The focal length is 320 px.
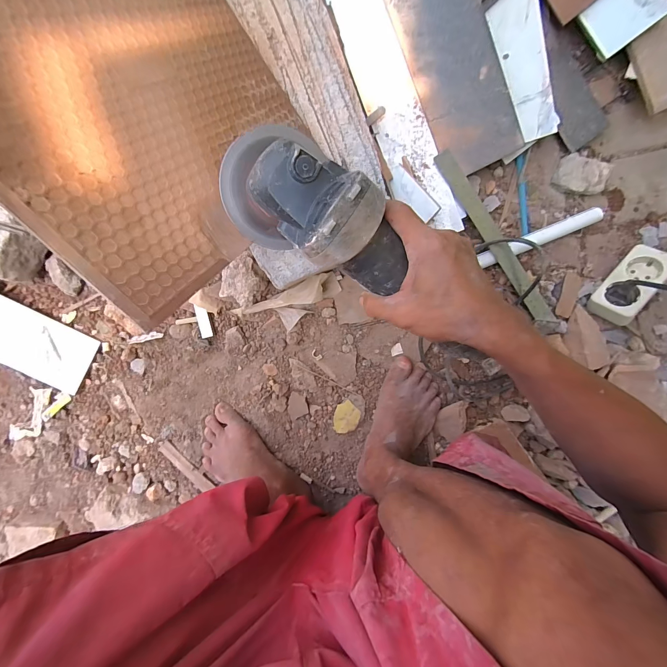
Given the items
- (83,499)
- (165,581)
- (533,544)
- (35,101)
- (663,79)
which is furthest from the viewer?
(83,499)

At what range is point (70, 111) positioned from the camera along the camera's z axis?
20.8 cm

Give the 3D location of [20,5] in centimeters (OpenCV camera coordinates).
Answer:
(-19.4, -20.3, 19.9)

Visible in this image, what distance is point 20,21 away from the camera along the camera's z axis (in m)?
0.197

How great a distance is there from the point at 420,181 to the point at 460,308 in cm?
29.1

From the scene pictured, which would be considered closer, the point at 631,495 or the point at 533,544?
the point at 533,544

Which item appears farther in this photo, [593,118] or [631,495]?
[593,118]

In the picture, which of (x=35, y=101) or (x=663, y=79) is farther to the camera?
(x=663, y=79)

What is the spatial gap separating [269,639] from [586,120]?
27.45 inches

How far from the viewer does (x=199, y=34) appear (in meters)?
0.289

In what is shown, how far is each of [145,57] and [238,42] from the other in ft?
0.375

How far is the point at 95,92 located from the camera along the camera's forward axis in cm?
22.0

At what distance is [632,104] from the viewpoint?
454mm

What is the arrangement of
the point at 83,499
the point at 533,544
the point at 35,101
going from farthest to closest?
the point at 83,499 → the point at 35,101 → the point at 533,544

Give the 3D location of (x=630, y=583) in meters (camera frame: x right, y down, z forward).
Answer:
(0.123, 0.104, 0.133)

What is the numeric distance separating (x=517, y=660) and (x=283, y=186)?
284mm

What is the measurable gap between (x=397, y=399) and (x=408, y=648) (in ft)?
1.060

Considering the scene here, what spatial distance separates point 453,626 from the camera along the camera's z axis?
0.523ft

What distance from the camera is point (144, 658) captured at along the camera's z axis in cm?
19.9

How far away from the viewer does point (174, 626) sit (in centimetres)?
22.3

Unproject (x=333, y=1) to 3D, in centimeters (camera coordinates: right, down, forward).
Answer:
(0.0, -43.1, 41.6)

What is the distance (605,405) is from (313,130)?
0.406 m

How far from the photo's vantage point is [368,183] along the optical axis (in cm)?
22.5
